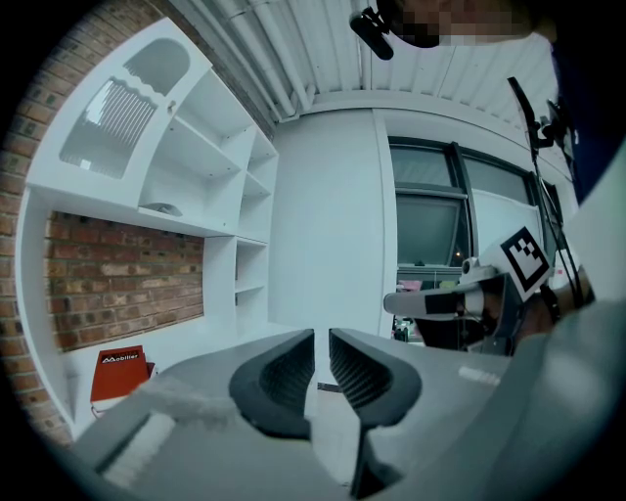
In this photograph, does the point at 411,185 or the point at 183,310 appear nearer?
the point at 183,310

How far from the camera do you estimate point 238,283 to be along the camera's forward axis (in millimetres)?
818

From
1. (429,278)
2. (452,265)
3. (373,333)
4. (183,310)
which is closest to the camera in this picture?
(183,310)

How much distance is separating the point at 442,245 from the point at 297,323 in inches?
63.88

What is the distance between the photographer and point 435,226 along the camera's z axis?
1.272 meters

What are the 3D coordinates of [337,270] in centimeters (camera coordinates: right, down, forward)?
(16.0, 13.4, 107.5)

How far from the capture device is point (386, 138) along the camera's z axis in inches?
40.97

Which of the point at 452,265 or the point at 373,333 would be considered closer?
the point at 373,333

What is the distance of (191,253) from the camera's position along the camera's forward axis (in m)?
0.643

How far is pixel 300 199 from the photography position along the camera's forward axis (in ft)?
3.847

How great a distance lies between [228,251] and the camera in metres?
0.603

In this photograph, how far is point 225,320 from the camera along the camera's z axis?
592 mm

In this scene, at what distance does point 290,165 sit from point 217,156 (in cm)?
85.4

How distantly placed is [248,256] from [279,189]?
2.259 feet

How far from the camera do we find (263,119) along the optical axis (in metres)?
1.110

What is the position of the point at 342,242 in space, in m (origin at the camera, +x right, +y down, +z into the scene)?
(0.197, -0.076, 1.080)

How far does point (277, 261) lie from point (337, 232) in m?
0.541

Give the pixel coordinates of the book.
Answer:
(118, 373)
